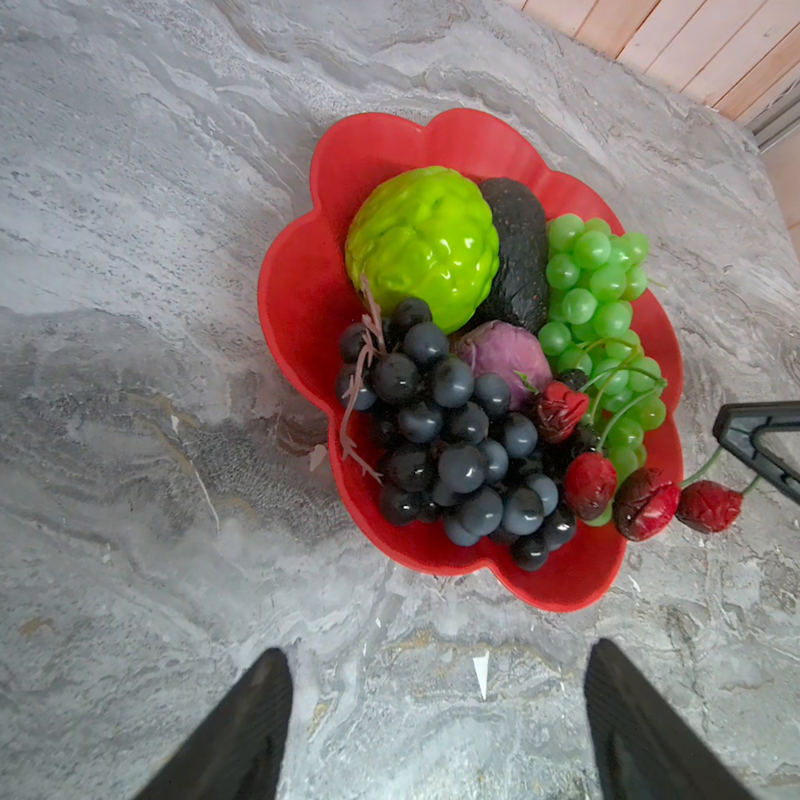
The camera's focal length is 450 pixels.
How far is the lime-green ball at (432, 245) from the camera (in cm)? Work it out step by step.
Real size ≈ 7.1 cm
Edge pixels: (352, 222), (498, 265)
Apparent size = sqrt((498 - 352)^2 + (265 - 222)^2) = 152 px
Distance from the camera = focal length * real size / apparent size = 450 * 7.1 / 152 = 21.0 cm
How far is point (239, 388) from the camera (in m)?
0.21
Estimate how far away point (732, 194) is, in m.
0.52
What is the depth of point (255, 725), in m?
0.07
